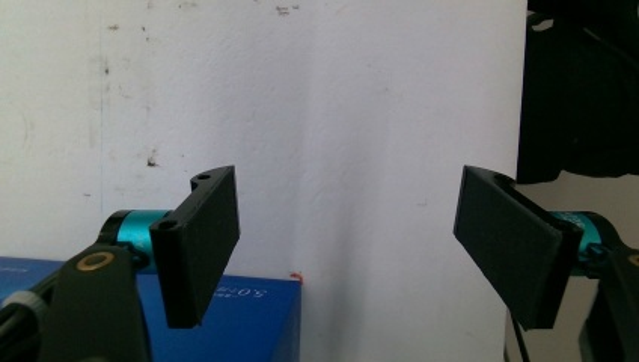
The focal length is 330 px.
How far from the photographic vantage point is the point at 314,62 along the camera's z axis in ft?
0.740

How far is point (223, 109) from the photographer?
233mm

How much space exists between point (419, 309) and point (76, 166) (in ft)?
0.902

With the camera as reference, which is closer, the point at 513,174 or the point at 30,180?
the point at 513,174

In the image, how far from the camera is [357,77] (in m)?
0.223

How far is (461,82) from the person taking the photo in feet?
0.714

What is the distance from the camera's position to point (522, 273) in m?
0.077

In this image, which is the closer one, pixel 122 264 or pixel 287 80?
pixel 122 264

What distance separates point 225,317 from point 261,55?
0.562 ft

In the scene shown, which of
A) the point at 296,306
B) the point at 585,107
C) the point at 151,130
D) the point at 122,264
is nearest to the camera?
the point at 122,264

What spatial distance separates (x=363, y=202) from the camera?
22.8 cm

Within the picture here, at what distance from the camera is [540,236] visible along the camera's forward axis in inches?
2.80

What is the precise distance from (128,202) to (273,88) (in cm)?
13.8

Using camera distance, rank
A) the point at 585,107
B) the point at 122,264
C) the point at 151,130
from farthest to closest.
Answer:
the point at 585,107
the point at 151,130
the point at 122,264

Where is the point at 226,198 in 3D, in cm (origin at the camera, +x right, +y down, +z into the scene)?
(-2.9, 0.5, 10.3)

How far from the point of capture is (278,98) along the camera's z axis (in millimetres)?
229

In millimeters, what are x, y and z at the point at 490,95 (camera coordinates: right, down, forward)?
(114, -57, 217)

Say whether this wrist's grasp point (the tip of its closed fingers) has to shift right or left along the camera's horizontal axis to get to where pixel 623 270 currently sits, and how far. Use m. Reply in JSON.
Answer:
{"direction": "right", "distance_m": 0.050}

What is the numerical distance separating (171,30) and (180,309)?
222mm

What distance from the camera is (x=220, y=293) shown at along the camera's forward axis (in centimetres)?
21.1

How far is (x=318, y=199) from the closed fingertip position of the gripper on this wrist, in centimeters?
11.8

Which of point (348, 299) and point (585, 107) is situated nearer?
point (348, 299)

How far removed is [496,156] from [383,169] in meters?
0.076

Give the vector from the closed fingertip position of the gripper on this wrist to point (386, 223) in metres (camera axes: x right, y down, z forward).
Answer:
(0.037, 0.022, 0.114)

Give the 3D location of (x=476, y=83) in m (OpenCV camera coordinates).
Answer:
(0.105, -0.065, 0.217)

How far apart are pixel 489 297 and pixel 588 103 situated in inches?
9.49

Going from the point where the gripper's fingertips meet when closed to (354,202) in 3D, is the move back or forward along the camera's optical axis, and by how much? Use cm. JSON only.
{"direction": "forward", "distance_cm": 11.5}
